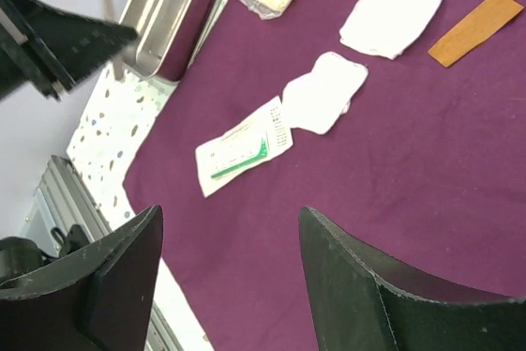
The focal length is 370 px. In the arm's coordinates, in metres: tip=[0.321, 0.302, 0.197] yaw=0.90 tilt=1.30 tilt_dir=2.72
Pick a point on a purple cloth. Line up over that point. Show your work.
Purple cloth: at (418, 172)
Where the gripper would land: (388, 251)
Error right in the image: about 0.031 m
Error up in the image: about 0.055 m
Image right, in the arm's axes = (cos(yaw), sin(yaw)) = (cos(0.90), sin(0.90)) = (0.622, 0.783)
Image up, in the arm's axes = (-sin(yaw), cos(yaw)) = (-0.783, 0.622)
Move = error right * image right + error up * image up = 0.031 * (0.622, 0.783) + 0.055 * (-0.783, 0.622) = (-0.024, 0.058) m
Goal = tip + move = (0.321, 0.302) + (-0.024, 0.058) = (0.297, 0.360) m
Distance to move = sqrt((-0.024)^2 + 0.058^2) = 0.063 m
Lined up to begin with (within 0.02 m)? 0.063 >= 0.02, so no
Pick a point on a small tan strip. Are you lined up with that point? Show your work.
Small tan strip: at (498, 9)
Where the gripper would land: (388, 251)
Error right in the image: about 0.101 m
Error up in the image: about 0.157 m
Image right, in the arm's axes = (cos(yaw), sin(yaw)) = (cos(0.90), sin(0.90)) = (0.622, 0.783)
Image up, in the arm's axes = (-sin(yaw), cos(yaw)) = (-0.783, 0.622)
Move = error right * image right + error up * image up = 0.101 * (0.622, 0.783) + 0.157 * (-0.783, 0.622) = (-0.060, 0.177) m
Goal = tip + move = (0.321, 0.302) + (-0.060, 0.177) = (0.261, 0.479) m
Distance to move = sqrt((-0.060)^2 + 0.177^2) = 0.187 m
Lined up (within 0.02 m)? 0.187 >= 0.02, so no
